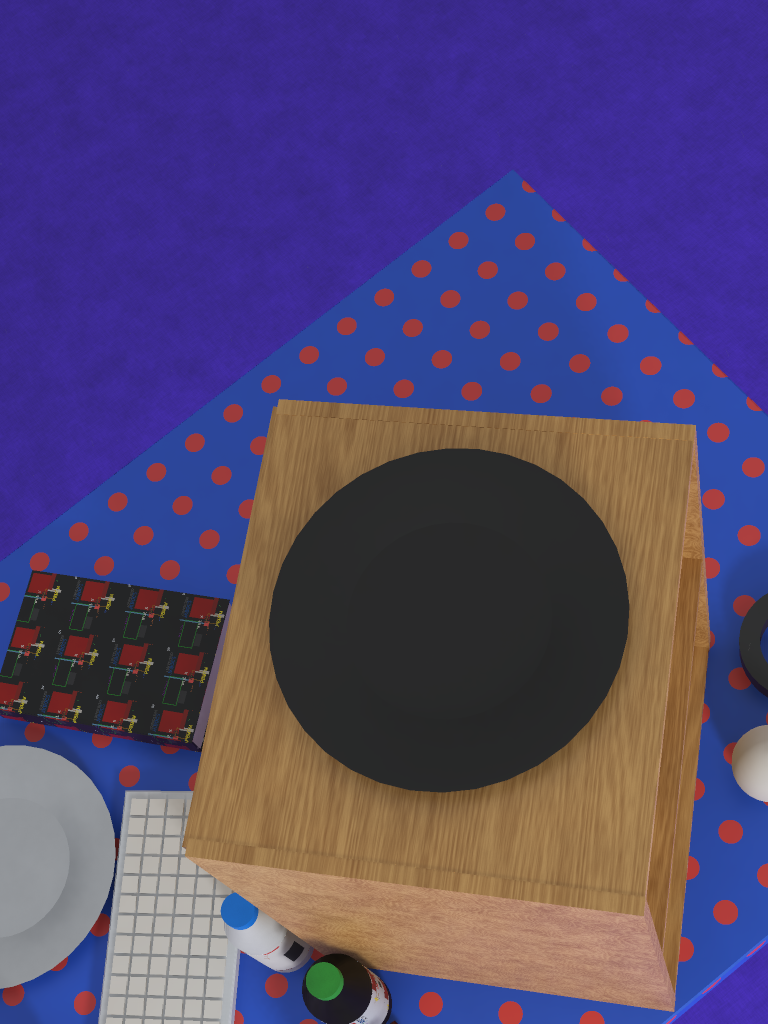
Question: please estimate depth for the bottle at (345, 992)
Measure in centimetres. Round it. Leave out the unit.
Answer: 147

Question: Is the plate at (449, 620) nearer to the camera than the book at (114, 660), or the other way round?
Answer: plate

Question: Camera distance of point (320, 312) (centimetres)? Round it. Leave out the unit.
Answer: 293

Question: Which object, point (543, 897) or point (676, 978), has more distance to the camera?
Answer: point (676, 978)

Question: Identify whichever of point (358, 193) and point (25, 814) lies farther from the camera.
Answer: point (358, 193)

Question: Estimate the camera's range to point (29, 590). Measure in centimetres. Round it. Leave out the unit.
Answer: 179

